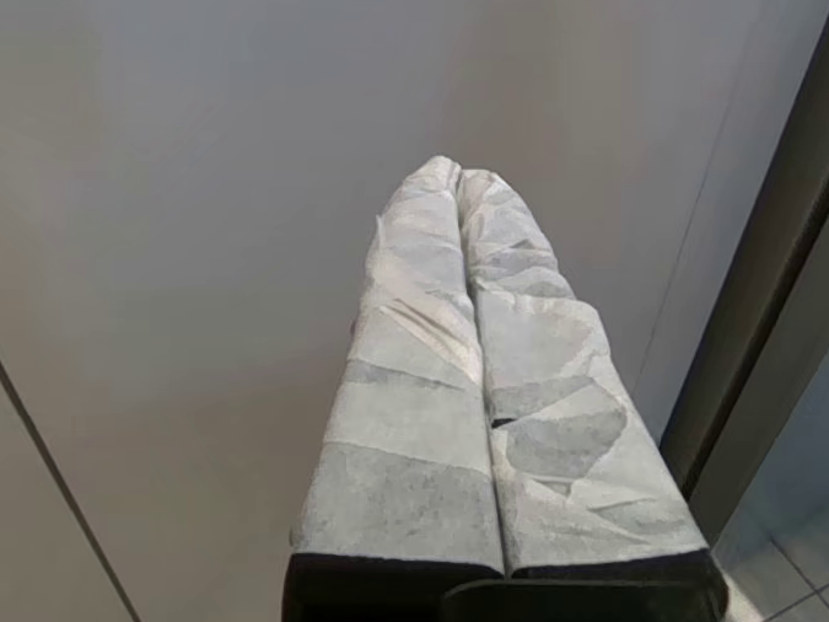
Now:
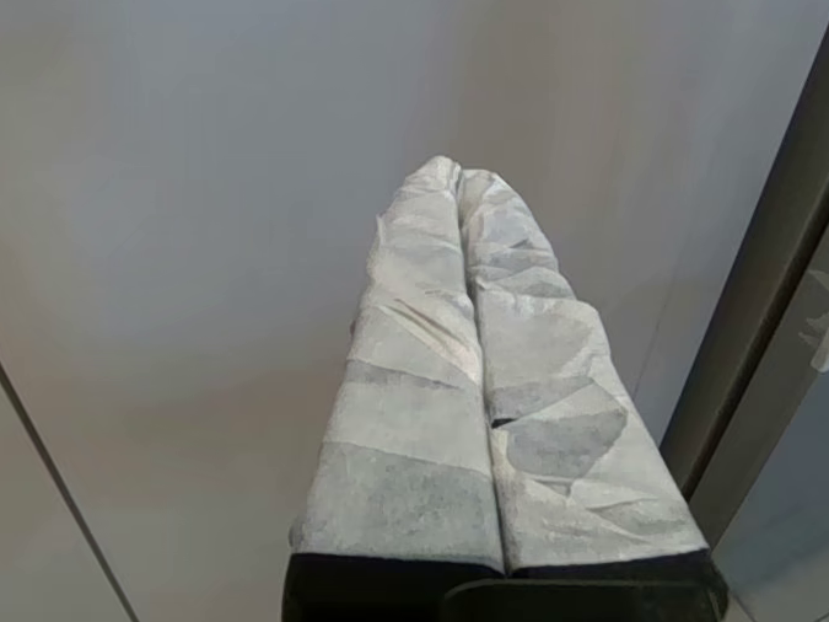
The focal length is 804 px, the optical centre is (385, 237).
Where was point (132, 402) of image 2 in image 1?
[59, 194]
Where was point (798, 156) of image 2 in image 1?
out of view
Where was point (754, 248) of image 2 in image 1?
[820, 84]
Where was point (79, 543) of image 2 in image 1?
[6, 405]
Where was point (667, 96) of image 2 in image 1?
out of view
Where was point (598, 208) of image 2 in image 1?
out of view
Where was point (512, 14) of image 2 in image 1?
out of view
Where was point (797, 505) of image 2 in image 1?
out of view
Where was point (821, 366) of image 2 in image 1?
out of view
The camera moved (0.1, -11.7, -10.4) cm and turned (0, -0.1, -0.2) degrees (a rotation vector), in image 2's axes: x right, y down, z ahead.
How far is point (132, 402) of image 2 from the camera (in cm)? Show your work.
Match in image 1: (59, 194)
Lens distortion: small
Without the rotation = (59, 194) rotated by (0, 0.1, 0.2) degrees = (61, 193)
Shift in y = 193 - 402 = -209 px
Pixels from centre = 193 - 237 = -44 px
Depth = (focal length * move down - pixels from centre * move ahead) / shift = (804 * (-11.7) - (-44) * (-10.4)) / (-209) = (-9406.8 - 457.6) / (-209) = -9864.4 / (-209) = 47.2 cm
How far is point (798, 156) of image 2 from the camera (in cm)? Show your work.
Match in image 1: out of view, so can't triangulate
Depth by eye ~ 60.3 cm
